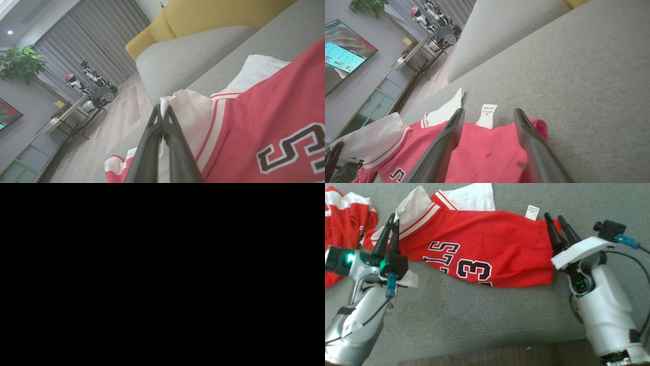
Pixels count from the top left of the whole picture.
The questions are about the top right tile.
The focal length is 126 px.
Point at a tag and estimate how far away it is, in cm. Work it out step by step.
Location: (488, 115)
Edges: (484, 127), (488, 104)
Span in pixels = sqrt((488 - 484)^2 + (127 - 104)^2) = 23 px
Actual span ≈ 3.1 cm
Distance = focal length * actual span / span in pixels = 126 * 3.1 / 23 = 17.0 cm
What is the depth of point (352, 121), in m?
1.58
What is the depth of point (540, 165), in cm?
6.3
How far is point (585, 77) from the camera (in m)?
0.14
